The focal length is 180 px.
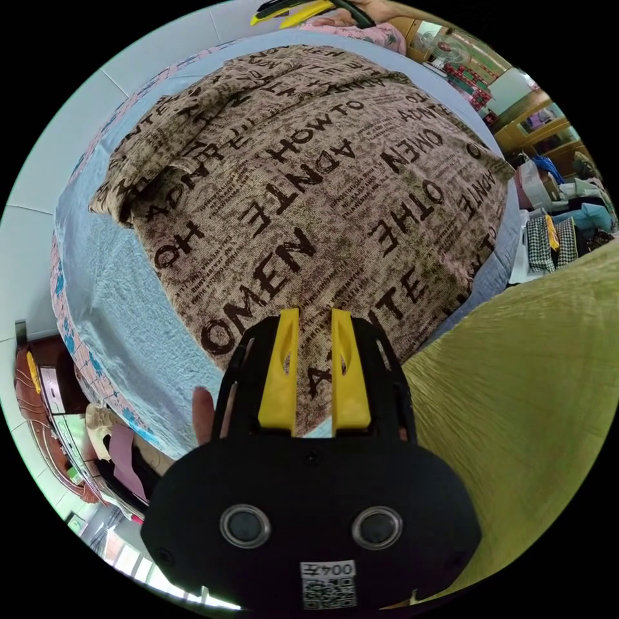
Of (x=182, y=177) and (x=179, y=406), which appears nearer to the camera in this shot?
(x=182, y=177)

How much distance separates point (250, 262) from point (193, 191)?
16.9 centimetres

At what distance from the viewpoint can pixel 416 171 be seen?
8.89 inches

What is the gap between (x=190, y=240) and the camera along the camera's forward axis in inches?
8.90

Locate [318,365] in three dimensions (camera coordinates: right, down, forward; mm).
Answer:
(11, 72, 252)

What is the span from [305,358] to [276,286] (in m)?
0.106

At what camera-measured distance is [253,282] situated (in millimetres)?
238

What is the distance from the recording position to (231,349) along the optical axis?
0.808 ft

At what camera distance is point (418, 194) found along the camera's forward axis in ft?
0.763

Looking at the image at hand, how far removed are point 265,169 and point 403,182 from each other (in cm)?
22.0

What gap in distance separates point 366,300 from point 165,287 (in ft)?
0.957

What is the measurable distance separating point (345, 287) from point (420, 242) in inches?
5.64

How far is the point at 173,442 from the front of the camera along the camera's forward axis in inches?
9.71

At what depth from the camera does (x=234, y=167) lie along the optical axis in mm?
216

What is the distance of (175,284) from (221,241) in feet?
0.295

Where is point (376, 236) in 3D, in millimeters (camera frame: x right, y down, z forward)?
(96, -112, 238)

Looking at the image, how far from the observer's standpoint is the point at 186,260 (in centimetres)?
22.4

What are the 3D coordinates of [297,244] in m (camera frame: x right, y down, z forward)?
(-0.017, -0.096, 0.237)

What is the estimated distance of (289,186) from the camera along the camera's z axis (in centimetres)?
22.4
